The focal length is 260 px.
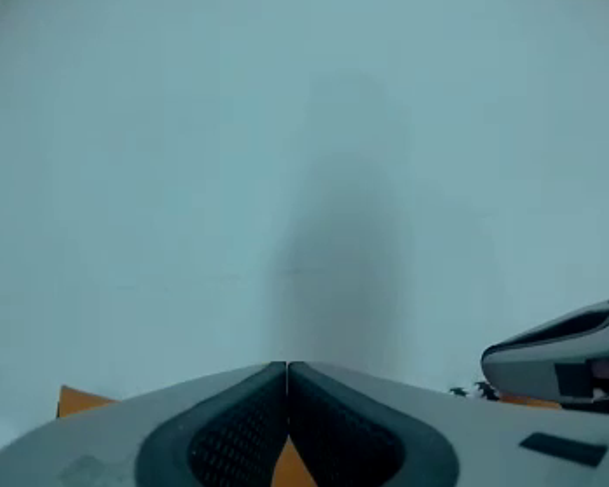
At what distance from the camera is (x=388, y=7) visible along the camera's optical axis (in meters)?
0.50

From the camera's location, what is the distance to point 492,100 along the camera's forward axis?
511mm

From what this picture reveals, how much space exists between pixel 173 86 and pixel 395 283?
2.020 ft

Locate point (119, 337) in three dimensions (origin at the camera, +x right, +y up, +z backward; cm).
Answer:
(-38.7, -20.5, -46.6)

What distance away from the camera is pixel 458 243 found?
50.1 cm

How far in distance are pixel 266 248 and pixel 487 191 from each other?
48.1cm

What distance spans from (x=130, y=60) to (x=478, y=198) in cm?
84.9

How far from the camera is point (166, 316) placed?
1.544 ft

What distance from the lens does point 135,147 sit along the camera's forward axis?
0.47 meters

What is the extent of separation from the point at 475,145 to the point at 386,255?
0.32 meters

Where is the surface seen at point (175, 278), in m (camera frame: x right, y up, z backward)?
(-0.249, -0.070, -0.473)

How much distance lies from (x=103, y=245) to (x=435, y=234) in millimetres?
681

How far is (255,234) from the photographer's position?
0.48 meters

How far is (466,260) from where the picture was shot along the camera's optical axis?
19.73 inches

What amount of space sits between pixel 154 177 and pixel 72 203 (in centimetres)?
22.0

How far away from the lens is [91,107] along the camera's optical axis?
46.1 centimetres

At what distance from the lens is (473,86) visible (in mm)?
508

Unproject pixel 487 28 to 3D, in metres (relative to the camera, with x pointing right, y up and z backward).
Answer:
(0.504, 0.563, -0.511)
